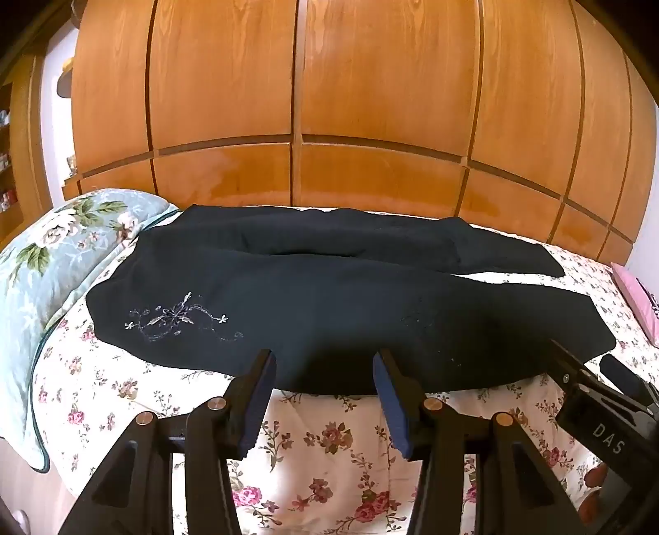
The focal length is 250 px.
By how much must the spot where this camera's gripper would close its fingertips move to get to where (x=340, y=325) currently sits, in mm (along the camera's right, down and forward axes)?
(15, 3, 120)

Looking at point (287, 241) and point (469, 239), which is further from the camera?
point (469, 239)

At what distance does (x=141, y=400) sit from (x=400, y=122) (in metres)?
0.599

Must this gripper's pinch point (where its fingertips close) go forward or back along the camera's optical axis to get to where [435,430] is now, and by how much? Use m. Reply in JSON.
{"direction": "back", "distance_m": 0.065}

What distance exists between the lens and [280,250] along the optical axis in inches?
14.18

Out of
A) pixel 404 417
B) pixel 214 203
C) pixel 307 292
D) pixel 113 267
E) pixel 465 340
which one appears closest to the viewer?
pixel 404 417

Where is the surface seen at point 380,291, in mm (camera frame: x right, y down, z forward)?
(64, 6, 291)

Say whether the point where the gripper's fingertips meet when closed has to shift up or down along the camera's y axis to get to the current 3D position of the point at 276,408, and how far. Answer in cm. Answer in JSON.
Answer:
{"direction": "down", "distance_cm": 6.4}

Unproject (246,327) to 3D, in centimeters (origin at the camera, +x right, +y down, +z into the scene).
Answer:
(-7.9, 4.1, 24.5)

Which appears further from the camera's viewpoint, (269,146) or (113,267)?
(269,146)

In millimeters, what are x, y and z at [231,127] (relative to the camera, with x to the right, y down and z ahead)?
(-199, -340, 438)

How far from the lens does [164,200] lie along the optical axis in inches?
20.36

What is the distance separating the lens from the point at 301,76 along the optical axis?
0.372 m

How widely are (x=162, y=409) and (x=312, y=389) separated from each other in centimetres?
13.8

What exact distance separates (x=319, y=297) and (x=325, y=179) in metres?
0.334

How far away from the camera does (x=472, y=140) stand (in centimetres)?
42.0

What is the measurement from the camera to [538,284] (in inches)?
13.46

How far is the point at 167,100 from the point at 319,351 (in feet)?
2.027

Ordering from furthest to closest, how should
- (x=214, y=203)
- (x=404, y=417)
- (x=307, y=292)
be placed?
(x=214, y=203), (x=307, y=292), (x=404, y=417)

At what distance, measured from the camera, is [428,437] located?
0.216 feet

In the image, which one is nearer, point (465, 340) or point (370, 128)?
point (465, 340)

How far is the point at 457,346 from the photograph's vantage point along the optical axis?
0.232 meters

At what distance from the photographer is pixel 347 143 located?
0.464 metres

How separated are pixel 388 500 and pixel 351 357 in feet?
0.429

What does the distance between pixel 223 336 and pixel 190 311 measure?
0.197ft

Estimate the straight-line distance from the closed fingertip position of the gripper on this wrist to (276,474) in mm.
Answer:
107

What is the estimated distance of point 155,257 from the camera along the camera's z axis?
33.1cm
